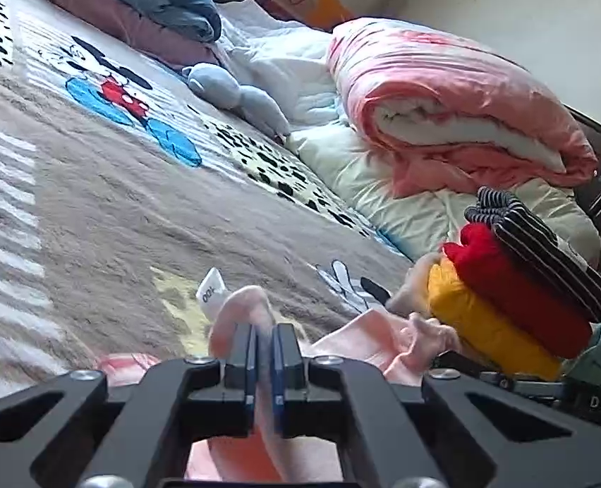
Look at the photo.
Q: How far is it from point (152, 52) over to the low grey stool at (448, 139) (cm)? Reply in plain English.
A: This photo doesn't show any low grey stool.
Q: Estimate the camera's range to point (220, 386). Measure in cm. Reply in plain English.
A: The distance from the camera to point (220, 386) is 10.8 cm.
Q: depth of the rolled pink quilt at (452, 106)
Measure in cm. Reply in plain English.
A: The depth of the rolled pink quilt at (452, 106) is 96.9 cm.
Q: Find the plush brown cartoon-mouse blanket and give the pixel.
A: (92, 198)
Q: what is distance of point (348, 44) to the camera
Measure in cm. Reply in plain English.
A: Along the camera's viewing axis, point (348, 44) is 120.3 cm out.
